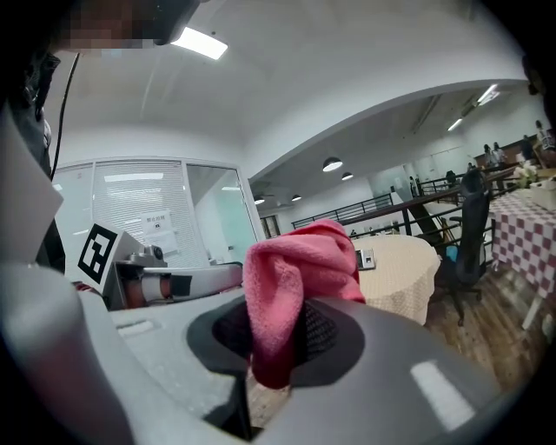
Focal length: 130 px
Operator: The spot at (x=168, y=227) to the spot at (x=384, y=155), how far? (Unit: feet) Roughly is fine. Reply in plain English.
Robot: As the crow flies, the spot at (x=168, y=227) to the spot at (x=384, y=155) is 29 feet.
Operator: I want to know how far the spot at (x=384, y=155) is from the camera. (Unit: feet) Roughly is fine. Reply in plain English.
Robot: The spot at (x=384, y=155) appears at a camera distance of 18 feet.
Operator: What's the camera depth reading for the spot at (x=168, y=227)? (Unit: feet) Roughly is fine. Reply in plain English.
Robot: The distance between the lens and the spot at (x=168, y=227) is 4 feet.
